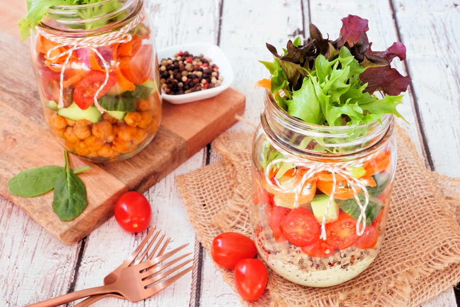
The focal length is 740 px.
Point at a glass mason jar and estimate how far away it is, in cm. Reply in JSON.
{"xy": [320, 196], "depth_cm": 47.6}
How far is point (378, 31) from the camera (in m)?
0.79
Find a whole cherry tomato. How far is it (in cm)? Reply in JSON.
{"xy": [232, 249], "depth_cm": 54.2}
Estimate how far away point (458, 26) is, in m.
0.79
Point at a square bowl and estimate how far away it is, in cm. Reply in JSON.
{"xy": [215, 59], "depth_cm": 70.7}
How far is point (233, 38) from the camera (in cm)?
78.5
